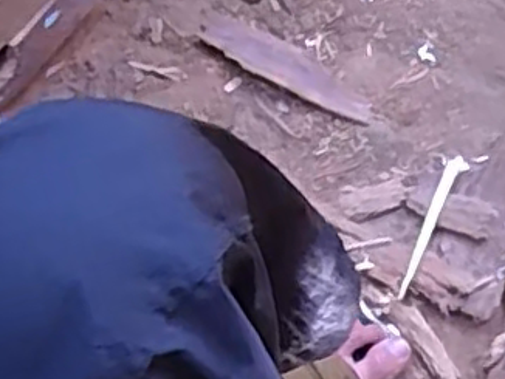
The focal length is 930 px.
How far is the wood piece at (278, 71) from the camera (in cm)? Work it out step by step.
Edge pixels: (201, 24), (373, 113)
Real span ≈ 19.3 cm
Span in pixels = √((373 − 201)² + (113 − 24)²) = 194 px
Depth = focal length × real span ÷ span in pixels = 930 × 19.3 ÷ 194 = 92.5 cm
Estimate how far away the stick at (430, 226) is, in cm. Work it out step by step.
Edge pixels: (464, 158), (395, 297)
Real span ≈ 13.6 cm
Span in pixels = √((464 − 395)² + (297 − 158)²) = 155 px
Depth = focal length × real span ÷ span in pixels = 930 × 13.6 ÷ 155 = 81.6 cm
